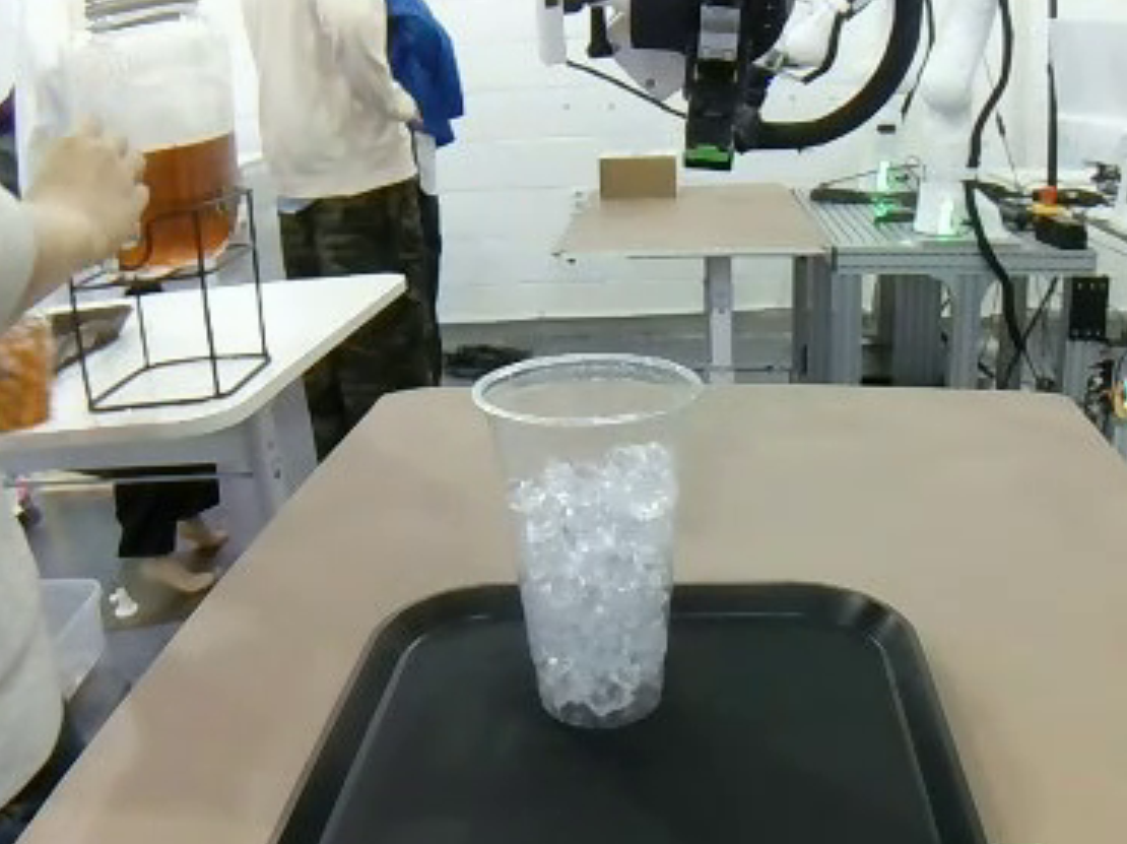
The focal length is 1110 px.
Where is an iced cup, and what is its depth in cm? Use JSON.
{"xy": [589, 467], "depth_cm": 42.1}
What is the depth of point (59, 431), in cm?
86.1
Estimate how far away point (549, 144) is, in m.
3.920
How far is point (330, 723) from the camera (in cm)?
45.9
